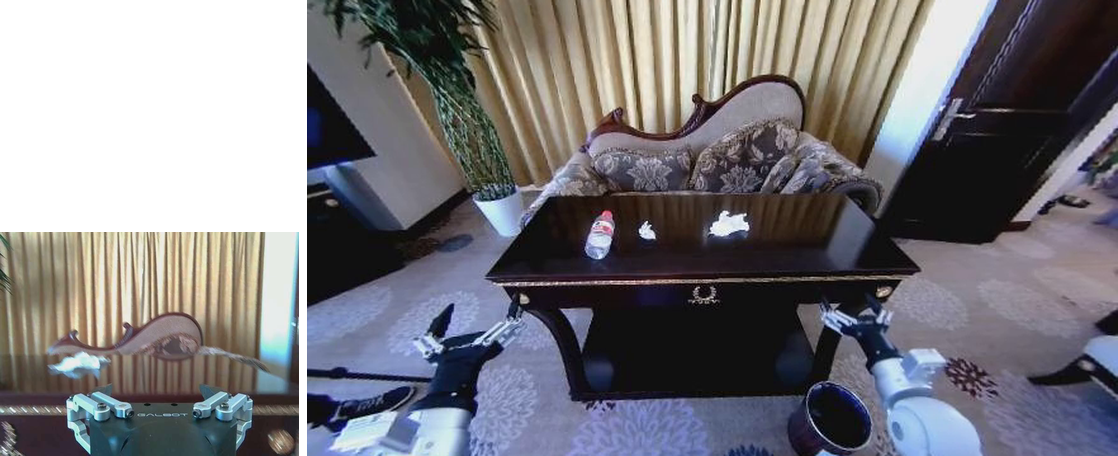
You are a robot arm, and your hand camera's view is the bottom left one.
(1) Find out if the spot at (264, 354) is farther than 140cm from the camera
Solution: Yes.
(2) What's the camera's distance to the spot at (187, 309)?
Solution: Approximately 246cm.
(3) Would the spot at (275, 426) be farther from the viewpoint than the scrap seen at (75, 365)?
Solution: No.
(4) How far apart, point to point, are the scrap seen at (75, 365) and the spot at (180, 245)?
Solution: Approximately 240cm.
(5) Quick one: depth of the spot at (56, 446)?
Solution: Approximately 34cm.
